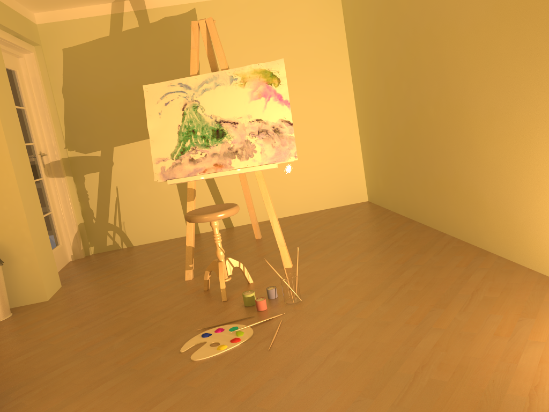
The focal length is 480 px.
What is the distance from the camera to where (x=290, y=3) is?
4836 mm

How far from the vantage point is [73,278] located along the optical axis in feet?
13.4

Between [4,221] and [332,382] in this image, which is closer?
[332,382]

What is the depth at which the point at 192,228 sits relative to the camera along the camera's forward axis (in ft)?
11.4

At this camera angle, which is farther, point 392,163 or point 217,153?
point 392,163

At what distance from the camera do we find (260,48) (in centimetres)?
486

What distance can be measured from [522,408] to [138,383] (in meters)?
1.52

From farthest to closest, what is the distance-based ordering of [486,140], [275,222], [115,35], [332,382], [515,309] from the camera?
[115,35] > [275,222] > [486,140] > [515,309] > [332,382]

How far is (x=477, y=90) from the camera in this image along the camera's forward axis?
2803 millimetres

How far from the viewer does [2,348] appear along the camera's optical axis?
9.10 feet

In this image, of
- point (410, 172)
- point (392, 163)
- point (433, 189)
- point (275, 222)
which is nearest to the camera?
point (275, 222)

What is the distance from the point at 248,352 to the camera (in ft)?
7.26

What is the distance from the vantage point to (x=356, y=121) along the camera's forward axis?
5112 millimetres

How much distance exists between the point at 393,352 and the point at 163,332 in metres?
1.27

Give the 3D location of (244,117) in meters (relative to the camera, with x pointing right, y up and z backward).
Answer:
(-0.21, 0.62, -3.36)

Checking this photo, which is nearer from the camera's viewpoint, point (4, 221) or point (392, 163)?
point (4, 221)

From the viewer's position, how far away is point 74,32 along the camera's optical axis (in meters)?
4.60

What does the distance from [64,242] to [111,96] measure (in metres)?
1.53

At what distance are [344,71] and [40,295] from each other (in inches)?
140

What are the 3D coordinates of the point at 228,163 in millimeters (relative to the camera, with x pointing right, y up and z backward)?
(-328, 298, -3367)

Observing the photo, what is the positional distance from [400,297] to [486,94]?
49.7 inches

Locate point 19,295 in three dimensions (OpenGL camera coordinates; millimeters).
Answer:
(-1895, -666, -3527)

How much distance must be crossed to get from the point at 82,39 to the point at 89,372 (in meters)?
3.49
